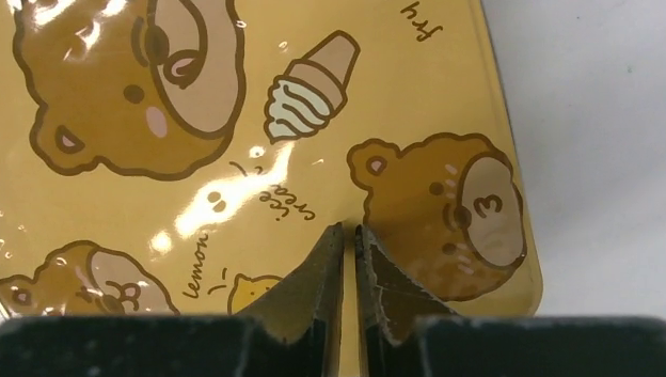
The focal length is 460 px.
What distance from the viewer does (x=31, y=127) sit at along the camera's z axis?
148 mm

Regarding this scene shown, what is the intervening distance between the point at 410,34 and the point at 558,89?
0.291 feet

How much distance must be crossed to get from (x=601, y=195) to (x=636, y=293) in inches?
2.17

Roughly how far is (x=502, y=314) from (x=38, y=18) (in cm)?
17.6

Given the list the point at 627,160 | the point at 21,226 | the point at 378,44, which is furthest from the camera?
the point at 627,160

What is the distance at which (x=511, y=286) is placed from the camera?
0.518ft

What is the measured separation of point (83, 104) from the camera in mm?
145

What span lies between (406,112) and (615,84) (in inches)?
4.21

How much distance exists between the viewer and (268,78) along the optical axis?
14.1 cm

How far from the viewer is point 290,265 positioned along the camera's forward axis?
0.158 metres

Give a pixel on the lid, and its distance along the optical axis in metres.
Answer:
(223,83), 0.142 metres

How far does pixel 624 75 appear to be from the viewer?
0.185 meters

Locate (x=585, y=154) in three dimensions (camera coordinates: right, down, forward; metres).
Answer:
(0.111, -0.015, 0.196)

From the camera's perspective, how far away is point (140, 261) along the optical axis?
0.525ft

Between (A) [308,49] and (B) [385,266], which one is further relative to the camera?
(A) [308,49]

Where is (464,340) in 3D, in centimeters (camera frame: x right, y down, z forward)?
(1.0, 1.1, 3.3)

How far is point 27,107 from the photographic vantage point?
0.146m

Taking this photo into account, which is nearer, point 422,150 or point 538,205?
point 422,150
